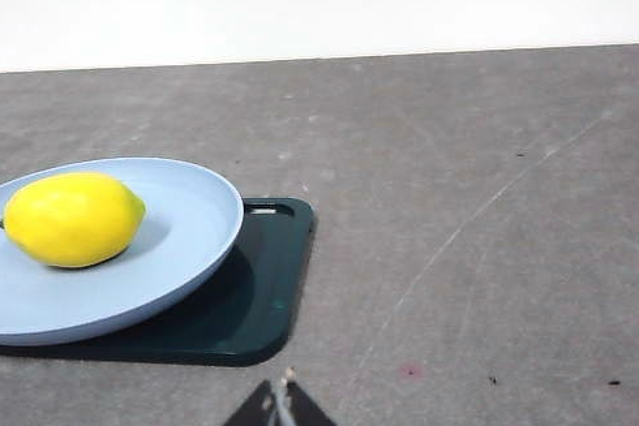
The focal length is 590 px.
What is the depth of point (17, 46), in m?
0.75
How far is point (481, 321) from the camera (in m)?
0.30
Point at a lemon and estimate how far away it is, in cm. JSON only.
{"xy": [74, 219], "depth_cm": 33.1}
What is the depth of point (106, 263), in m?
0.36
